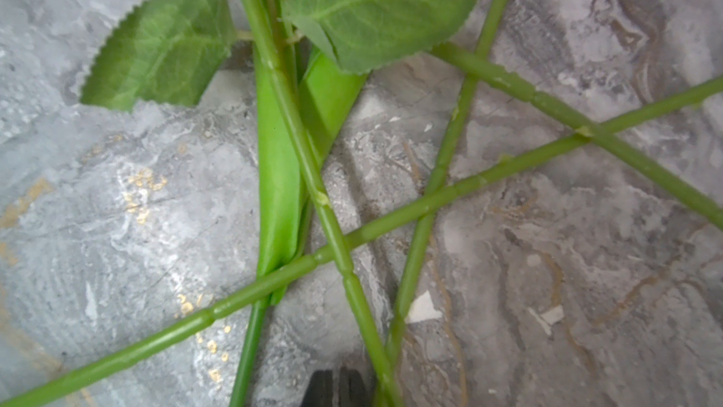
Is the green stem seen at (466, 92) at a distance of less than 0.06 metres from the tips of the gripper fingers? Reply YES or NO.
NO.
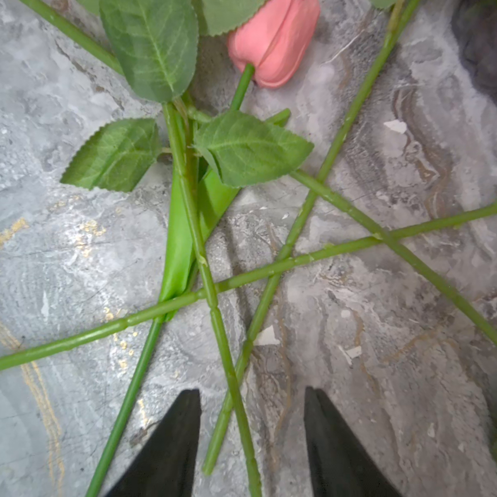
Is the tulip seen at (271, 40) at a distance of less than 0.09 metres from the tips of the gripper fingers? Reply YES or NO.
NO.
